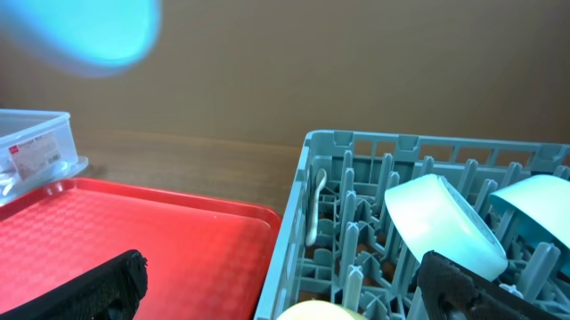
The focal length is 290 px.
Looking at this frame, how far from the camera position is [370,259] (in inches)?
11.79

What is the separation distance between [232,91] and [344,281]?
0.473 m

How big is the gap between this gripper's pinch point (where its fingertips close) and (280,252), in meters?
0.128

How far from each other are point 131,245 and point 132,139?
406 millimetres

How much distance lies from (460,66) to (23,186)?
2.513ft

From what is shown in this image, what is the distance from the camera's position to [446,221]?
23.2cm

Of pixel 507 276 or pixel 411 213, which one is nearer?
pixel 411 213

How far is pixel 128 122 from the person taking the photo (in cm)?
73.6

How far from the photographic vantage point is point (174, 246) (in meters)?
0.363

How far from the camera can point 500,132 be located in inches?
21.76

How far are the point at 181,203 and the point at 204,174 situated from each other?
10.3 centimetres

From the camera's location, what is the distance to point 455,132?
0.570 meters

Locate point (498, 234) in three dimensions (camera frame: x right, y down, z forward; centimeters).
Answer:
(22.2, 7.8, 29.4)

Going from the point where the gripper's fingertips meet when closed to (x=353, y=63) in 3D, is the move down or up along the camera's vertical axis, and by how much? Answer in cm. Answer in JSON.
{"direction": "up", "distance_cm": 21.9}

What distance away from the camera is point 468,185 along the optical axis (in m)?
0.392

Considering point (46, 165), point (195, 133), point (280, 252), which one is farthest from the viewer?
point (195, 133)

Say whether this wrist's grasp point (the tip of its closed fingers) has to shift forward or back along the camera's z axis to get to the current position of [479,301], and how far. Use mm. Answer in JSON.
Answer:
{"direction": "back", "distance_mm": 27}

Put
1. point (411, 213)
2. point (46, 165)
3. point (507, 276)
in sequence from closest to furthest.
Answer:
point (411, 213) < point (507, 276) < point (46, 165)

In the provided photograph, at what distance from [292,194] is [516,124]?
508mm

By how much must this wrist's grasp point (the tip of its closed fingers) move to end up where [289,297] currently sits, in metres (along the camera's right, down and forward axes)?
(0.007, 0.083, 0.149)

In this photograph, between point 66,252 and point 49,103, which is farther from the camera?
point 49,103

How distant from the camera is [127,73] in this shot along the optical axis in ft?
2.218

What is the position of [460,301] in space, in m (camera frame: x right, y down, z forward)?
(0.046, 0.037, 0.074)

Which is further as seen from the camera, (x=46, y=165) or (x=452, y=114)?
(x=452, y=114)

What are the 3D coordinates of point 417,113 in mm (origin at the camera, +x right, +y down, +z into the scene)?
(267, -90, 570)

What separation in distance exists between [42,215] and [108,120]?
0.392 m

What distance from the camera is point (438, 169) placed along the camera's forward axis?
1.399ft
